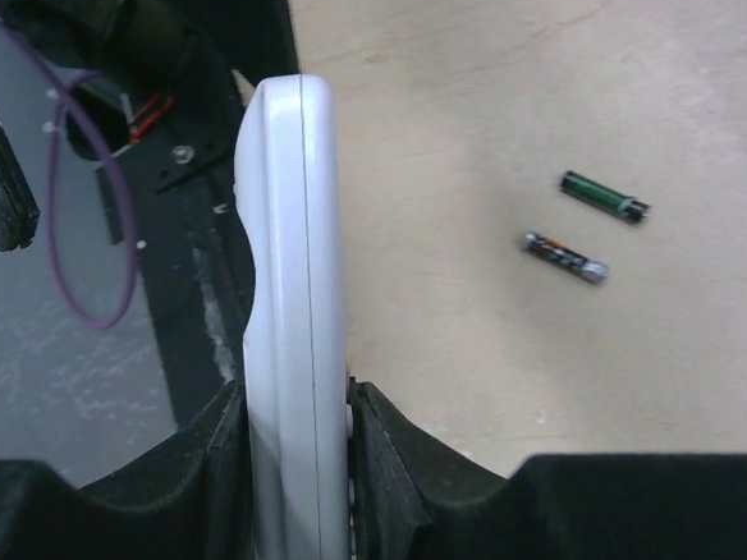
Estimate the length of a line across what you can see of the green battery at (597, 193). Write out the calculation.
Real span ≈ 4.2 cm
Endpoints: (563, 177), (645, 216)
Span in pixels = √((645 − 563)² + (216 − 177)²) = 91 px
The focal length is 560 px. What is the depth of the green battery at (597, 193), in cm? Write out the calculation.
Depth = focal length × real span / span in pixels = 560 × 4.2 / 91 = 25.8 cm
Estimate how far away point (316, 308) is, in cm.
10.5
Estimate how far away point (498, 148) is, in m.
0.308
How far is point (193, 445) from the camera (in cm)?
8.9
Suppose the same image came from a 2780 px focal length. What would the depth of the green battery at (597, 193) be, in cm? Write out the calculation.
Depth = focal length × real span / span in pixels = 2780 × 4.2 / 91 = 128.3 cm
